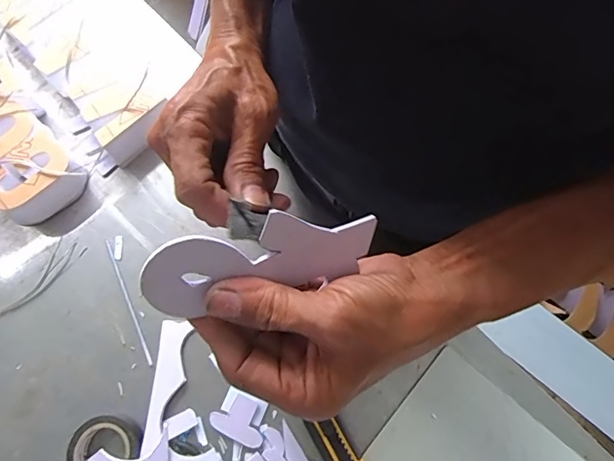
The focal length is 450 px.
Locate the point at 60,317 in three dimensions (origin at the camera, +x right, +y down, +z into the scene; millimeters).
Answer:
(-240, 85, 440)

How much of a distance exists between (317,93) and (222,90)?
0.190 feet

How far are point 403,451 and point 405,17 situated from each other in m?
0.350

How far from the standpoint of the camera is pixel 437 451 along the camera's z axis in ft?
1.321

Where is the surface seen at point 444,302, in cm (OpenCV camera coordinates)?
(6.9, 3.6, 22.7)

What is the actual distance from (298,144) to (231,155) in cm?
6.4

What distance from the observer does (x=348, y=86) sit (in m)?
0.278

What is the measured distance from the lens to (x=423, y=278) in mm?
237

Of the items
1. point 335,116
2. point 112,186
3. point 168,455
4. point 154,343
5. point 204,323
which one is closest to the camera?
point 204,323

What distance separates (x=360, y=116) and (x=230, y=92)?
0.081 m

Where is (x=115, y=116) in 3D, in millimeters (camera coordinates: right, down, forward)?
(-196, -117, 462)

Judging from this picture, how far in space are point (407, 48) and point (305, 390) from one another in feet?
0.665

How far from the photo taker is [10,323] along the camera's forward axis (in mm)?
437

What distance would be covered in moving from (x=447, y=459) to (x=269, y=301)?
0.288 m

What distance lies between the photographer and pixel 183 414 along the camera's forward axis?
41.2 centimetres

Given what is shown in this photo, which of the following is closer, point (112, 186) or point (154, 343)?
point (154, 343)

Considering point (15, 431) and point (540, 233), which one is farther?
point (15, 431)

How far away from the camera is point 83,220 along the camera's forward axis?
1.555 ft

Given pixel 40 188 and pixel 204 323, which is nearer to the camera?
pixel 204 323

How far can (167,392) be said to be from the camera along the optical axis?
41.1 cm

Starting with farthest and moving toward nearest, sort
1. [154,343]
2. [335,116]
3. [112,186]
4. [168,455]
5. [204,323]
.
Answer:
[112,186] > [154,343] > [168,455] > [335,116] > [204,323]

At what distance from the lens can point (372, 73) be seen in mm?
275

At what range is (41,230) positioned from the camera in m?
0.468
